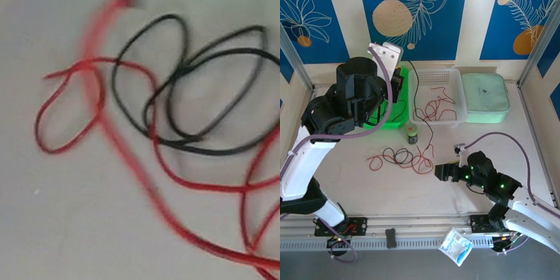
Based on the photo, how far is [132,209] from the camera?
0.326 meters

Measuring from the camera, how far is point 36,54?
469 millimetres

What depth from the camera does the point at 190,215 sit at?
11.72 inches

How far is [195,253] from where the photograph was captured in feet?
0.935

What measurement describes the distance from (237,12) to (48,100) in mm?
156

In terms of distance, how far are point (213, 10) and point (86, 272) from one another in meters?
0.176

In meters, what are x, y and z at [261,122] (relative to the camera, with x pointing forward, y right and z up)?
(0.295, 0.064, 0.009)

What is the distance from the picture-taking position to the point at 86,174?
366mm

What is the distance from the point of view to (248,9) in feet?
1.106

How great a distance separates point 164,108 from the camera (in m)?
0.344

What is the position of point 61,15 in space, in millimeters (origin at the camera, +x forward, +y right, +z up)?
(471, -62, 99)

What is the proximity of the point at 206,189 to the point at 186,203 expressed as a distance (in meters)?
0.014

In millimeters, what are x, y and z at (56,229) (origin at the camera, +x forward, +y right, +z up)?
(362, -53, -57)

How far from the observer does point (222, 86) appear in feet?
1.062

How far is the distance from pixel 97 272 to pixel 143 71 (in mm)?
132

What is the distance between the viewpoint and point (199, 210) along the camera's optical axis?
0.295 m

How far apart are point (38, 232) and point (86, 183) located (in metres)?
0.046
